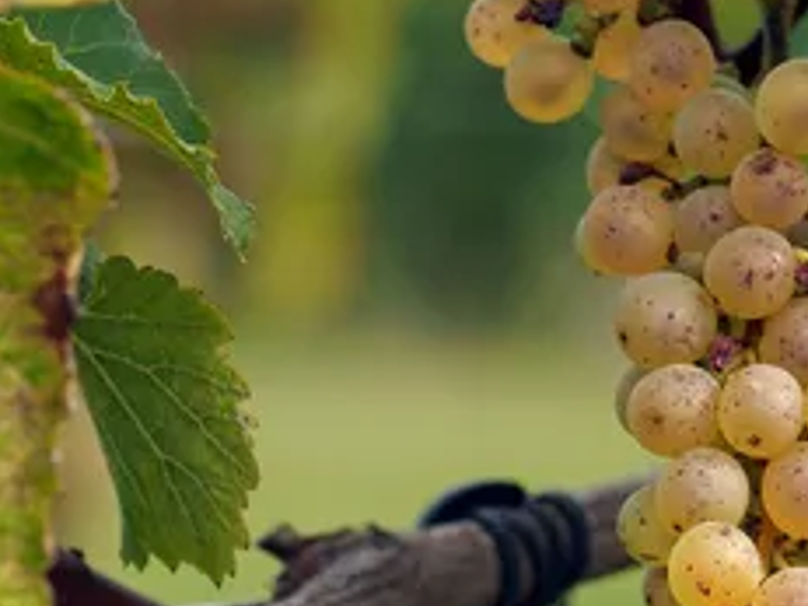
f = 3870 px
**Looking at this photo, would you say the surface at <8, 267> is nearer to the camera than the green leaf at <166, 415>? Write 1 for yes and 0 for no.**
1

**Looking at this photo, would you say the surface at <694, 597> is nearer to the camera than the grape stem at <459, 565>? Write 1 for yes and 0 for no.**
1

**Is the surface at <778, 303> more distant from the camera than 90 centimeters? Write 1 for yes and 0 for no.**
0

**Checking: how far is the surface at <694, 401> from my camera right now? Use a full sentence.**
In camera coordinates, the surface at <694, 401> has a depth of 48.2 centimeters.

